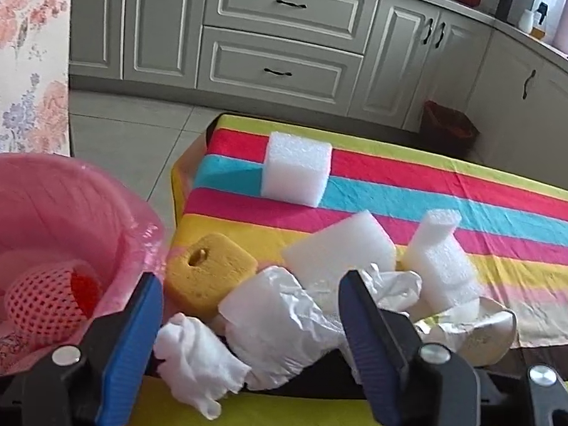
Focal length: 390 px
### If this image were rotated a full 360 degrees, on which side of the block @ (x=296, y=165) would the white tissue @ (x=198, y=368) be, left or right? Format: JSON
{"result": "left"}

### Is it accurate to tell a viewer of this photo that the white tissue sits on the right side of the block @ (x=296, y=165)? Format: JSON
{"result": "no"}

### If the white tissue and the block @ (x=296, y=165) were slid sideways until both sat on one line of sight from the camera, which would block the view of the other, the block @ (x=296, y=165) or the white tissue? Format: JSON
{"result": "the white tissue"}

